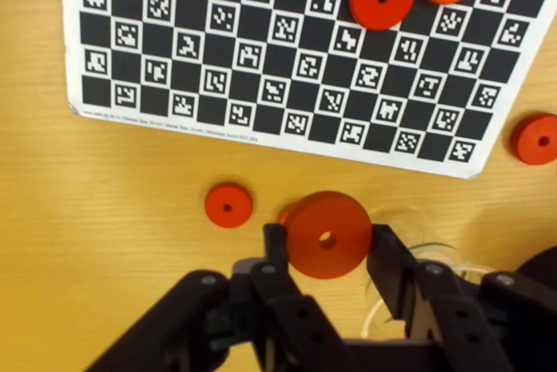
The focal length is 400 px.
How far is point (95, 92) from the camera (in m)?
0.277
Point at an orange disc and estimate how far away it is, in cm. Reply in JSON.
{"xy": [310, 258], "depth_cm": 16.7}
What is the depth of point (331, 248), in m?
0.166
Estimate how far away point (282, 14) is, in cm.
25.0
